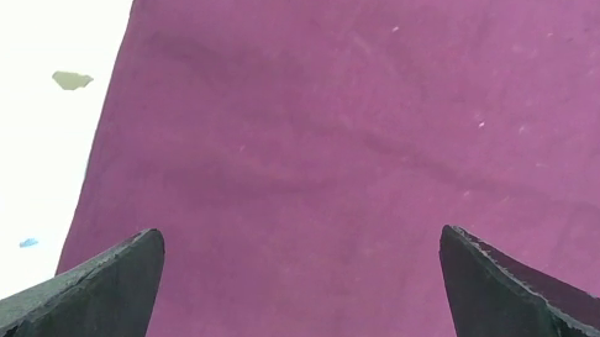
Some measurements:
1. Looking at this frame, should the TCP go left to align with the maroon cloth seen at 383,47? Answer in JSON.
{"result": false}
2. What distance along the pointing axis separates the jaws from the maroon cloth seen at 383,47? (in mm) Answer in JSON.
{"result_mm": 156}
